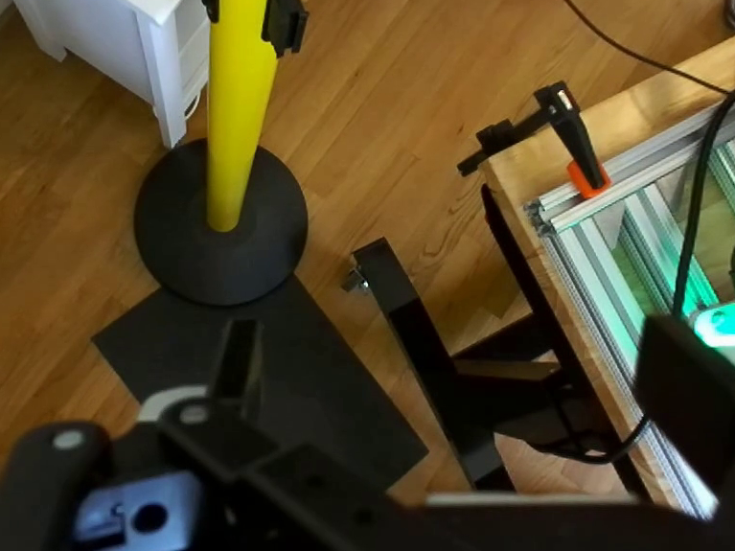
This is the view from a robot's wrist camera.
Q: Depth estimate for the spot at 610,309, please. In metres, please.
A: 0.649
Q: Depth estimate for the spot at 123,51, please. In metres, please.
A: 1.067
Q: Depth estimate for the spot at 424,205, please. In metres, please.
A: 1.531
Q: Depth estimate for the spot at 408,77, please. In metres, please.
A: 1.544
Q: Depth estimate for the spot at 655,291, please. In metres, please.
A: 0.665
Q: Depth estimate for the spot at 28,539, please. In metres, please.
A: 0.085
